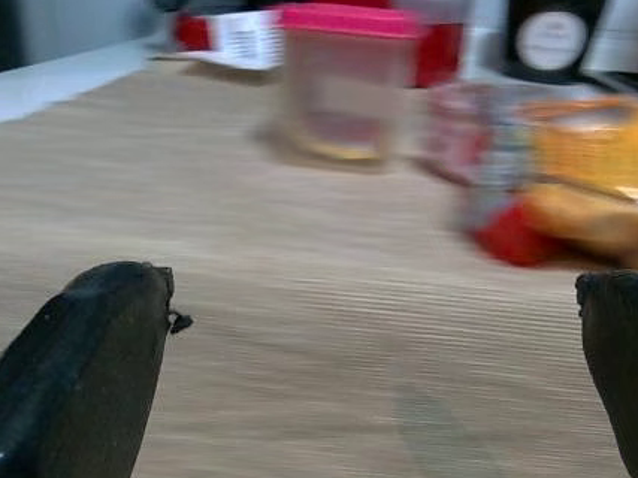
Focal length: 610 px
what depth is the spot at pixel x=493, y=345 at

17.0 centimetres or so.

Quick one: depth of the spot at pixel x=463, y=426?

The spot at pixel x=463, y=426 sits about 18.1 centimetres away.

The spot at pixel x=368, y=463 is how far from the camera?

About 19.0 centimetres from the camera.

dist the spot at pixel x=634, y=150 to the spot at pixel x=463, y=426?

Around 10.2 centimetres.

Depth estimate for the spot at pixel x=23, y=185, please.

22.8 centimetres, roughly.

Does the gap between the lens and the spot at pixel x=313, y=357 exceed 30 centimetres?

Nope.

